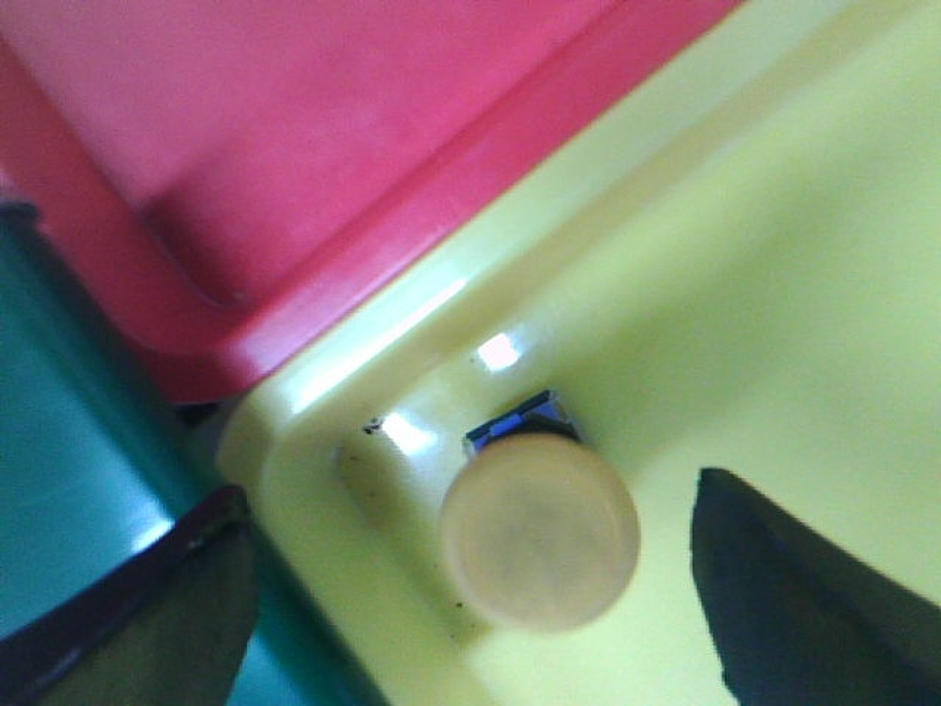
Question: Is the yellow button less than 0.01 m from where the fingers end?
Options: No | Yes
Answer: No

